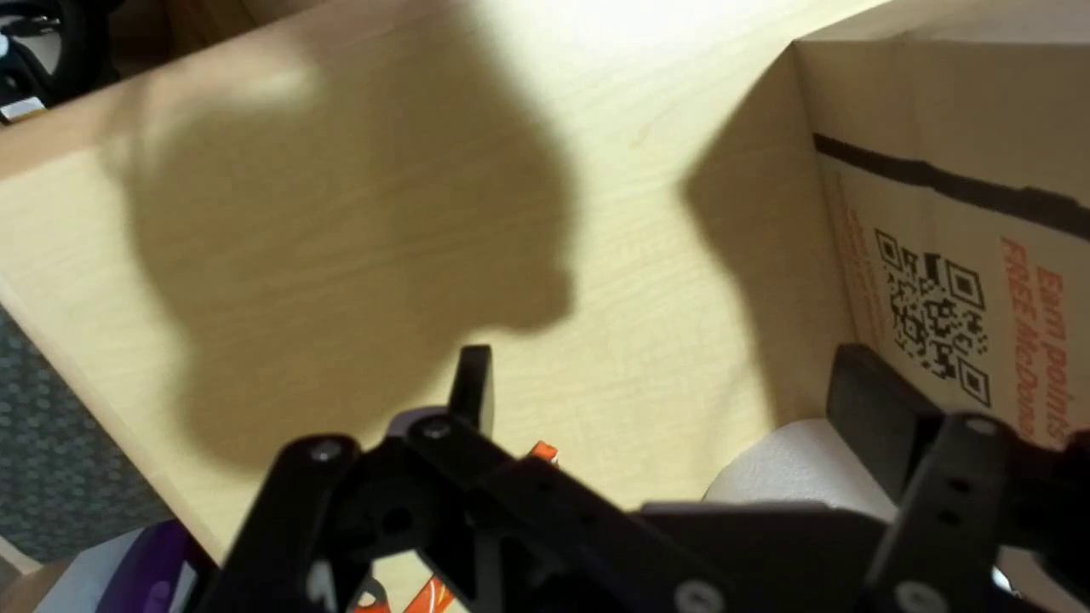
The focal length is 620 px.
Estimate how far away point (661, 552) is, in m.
0.07
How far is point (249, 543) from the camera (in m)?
0.09
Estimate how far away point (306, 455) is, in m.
0.10
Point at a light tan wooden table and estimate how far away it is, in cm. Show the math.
Pixel: (630, 272)
Edge pixels: (11, 314), (823, 210)
Apparent size = √((823 - 11)² + (314 - 210)²) = 819 px
Physical size ≈ 51.9 cm
Depth = focal length × physical size / apparent size = 620 × 51.9 / 819 = 39.3 cm
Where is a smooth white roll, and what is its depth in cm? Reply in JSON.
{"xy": [793, 472], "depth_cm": 44.8}
